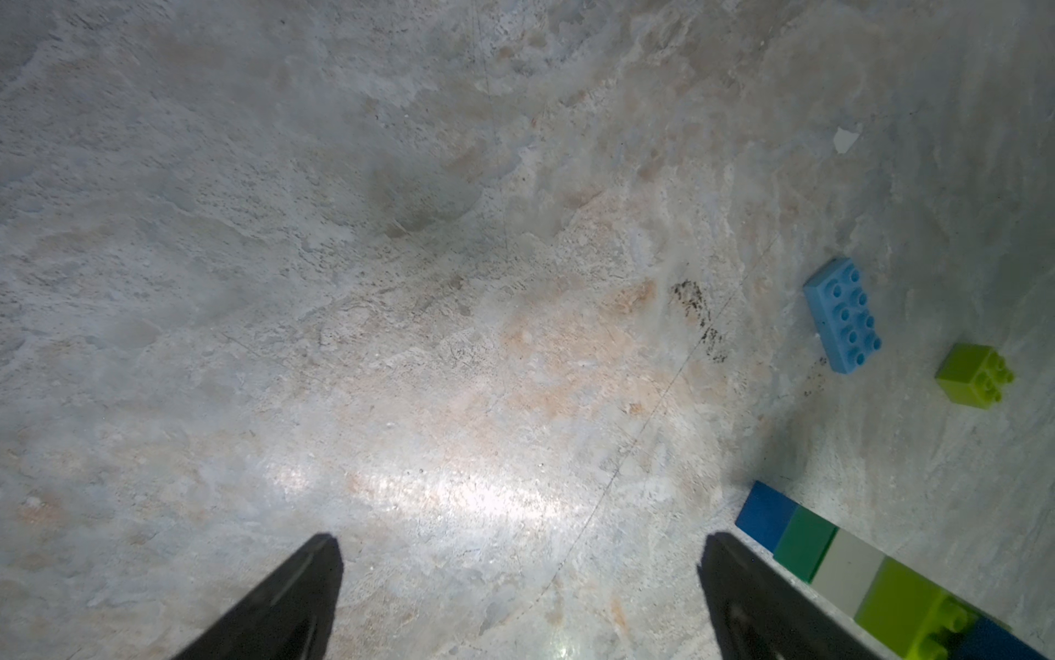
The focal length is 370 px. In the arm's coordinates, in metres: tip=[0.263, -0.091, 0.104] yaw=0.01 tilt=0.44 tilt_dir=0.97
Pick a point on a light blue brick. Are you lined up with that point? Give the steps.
Light blue brick: at (843, 314)
Where the gripper would land: (471, 419)
Offset right in the image ~ 0.232 m
Offset up in the image ~ 0.047 m
Image right, in the arm's axes = (cos(yaw), sin(yaw)) = (cos(0.01), sin(0.01)) = (1.000, 0.010)
Image up, in the arm's axes = (-sin(yaw), cos(yaw)) = (-0.010, 1.000)
Move = offset right * image right + offset up * image up = 0.232 * (1.000, 0.010) + 0.047 * (-0.010, 1.000) = (0.232, 0.049) m
New position = tip + move = (0.263, -0.091) + (0.232, 0.049) = (0.495, -0.042) m
Length of the move = sqrt(0.232**2 + 0.049**2) = 0.237 m
Lined up (within 0.02 m)? 0.237 >= 0.02, so no
